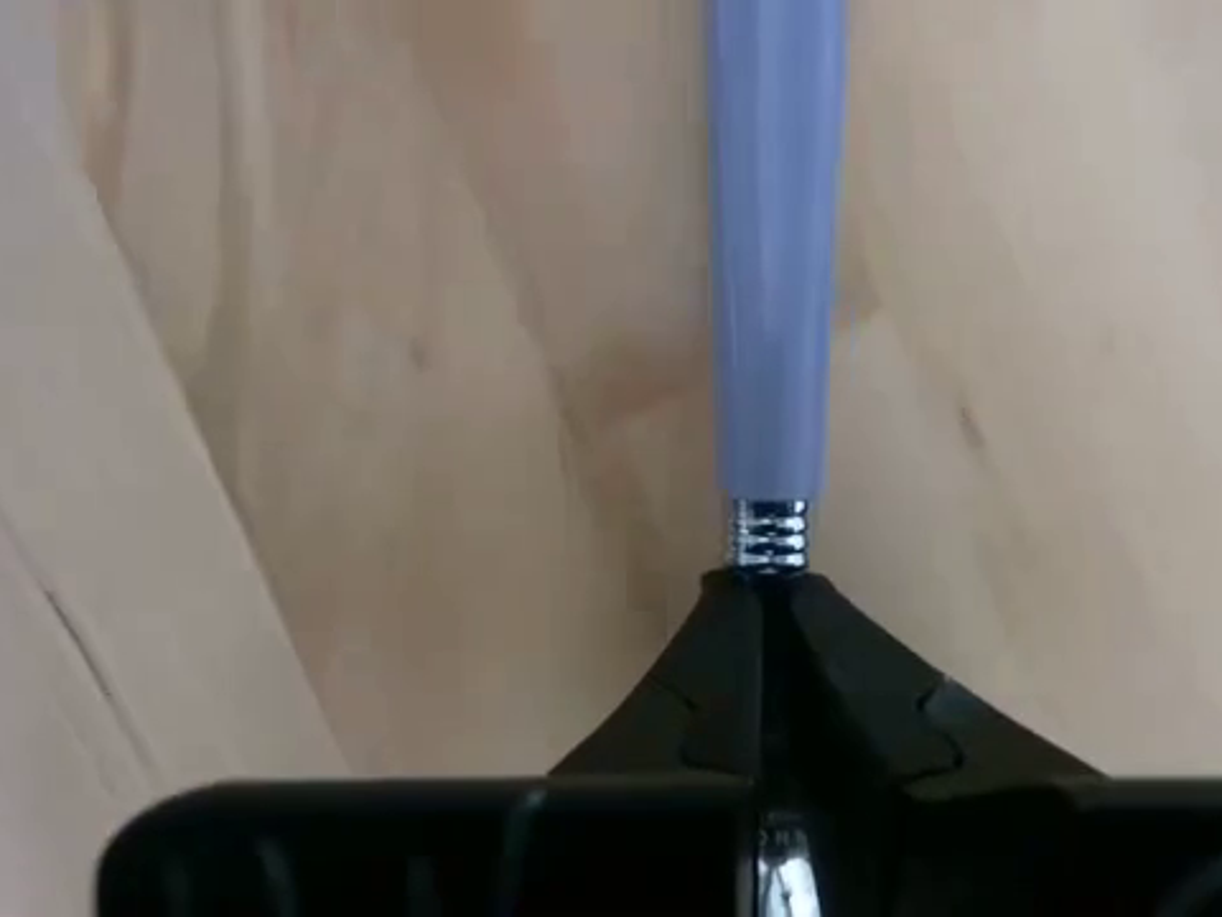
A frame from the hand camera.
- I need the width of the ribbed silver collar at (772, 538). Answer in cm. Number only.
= 1.0
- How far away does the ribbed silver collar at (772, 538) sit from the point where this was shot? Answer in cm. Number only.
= 10.6
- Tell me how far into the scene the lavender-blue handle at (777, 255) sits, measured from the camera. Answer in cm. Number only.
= 10.4
